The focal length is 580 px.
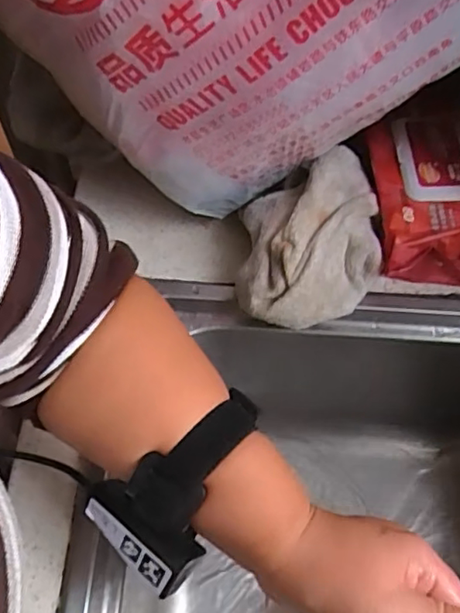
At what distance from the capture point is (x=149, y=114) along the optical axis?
38.0cm

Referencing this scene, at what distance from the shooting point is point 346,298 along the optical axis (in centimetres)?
45.4

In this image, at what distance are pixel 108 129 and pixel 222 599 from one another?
0.444m

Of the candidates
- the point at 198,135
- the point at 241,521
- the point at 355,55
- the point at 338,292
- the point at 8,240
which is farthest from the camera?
the point at 338,292

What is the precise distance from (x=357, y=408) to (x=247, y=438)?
0.349m

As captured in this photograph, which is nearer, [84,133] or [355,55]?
[355,55]

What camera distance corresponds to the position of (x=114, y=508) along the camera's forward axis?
31.1 centimetres

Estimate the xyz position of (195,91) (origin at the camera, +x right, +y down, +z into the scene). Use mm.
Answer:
(-20, -127, 358)

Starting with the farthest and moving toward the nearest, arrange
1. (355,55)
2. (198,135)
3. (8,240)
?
(198,135) > (355,55) > (8,240)

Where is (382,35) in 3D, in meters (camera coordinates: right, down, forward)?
(0.085, -0.149, 0.332)

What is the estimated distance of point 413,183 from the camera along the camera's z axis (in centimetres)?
48.5

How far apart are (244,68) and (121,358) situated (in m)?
0.185

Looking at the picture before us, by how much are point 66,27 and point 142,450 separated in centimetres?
23.3

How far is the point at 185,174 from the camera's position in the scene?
16.77 inches

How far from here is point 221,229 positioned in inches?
20.75

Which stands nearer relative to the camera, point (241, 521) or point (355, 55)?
point (241, 521)

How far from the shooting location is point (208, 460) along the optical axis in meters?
0.269

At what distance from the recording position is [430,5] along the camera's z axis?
1.049 ft

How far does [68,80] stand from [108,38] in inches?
2.66

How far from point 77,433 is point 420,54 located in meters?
0.288

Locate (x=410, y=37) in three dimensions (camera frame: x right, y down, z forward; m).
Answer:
(0.102, -0.150, 0.335)

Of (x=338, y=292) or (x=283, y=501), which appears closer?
(x=283, y=501)

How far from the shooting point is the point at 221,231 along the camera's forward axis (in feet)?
1.728
